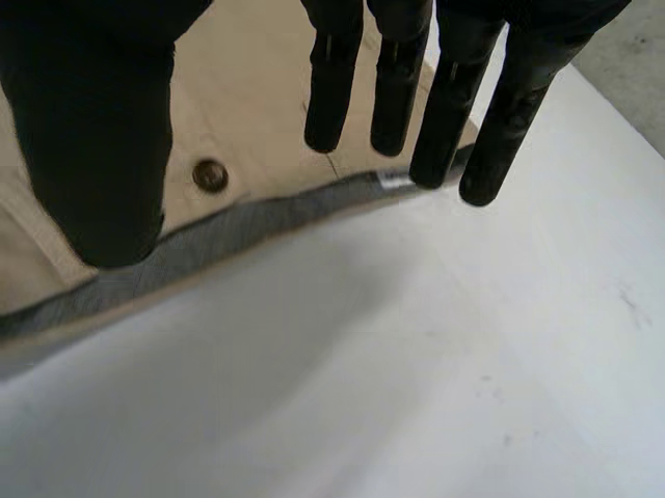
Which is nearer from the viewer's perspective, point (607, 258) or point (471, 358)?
point (471, 358)

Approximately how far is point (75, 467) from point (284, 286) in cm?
11.3

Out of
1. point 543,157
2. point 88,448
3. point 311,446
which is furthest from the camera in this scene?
point 543,157

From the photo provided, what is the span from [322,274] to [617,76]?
63.4cm

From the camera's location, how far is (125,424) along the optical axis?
0.155 m

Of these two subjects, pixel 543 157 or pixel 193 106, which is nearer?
pixel 193 106

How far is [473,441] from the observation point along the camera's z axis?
21.5 centimetres

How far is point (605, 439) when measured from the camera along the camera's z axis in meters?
0.257

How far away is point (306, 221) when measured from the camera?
0.791ft

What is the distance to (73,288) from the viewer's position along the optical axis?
0.563 feet

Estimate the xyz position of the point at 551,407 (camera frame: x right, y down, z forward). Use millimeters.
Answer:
(137, 100, 251)

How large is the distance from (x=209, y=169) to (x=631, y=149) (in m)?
0.585

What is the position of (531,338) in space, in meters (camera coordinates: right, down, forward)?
(0.136, 0.063, 0.274)

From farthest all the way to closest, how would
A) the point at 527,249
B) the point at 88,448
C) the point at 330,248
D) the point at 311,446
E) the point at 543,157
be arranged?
the point at 543,157
the point at 527,249
the point at 330,248
the point at 311,446
the point at 88,448

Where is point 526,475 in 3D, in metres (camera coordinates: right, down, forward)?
(0.106, 0.124, 0.219)

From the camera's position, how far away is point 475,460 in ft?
0.690

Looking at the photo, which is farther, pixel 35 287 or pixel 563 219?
pixel 563 219

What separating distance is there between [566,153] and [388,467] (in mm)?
402

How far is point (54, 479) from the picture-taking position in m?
0.139

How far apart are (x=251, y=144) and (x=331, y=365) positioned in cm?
14.1

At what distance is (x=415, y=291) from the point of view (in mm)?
250

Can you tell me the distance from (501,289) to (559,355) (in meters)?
0.058

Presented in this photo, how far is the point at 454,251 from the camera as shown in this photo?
284mm
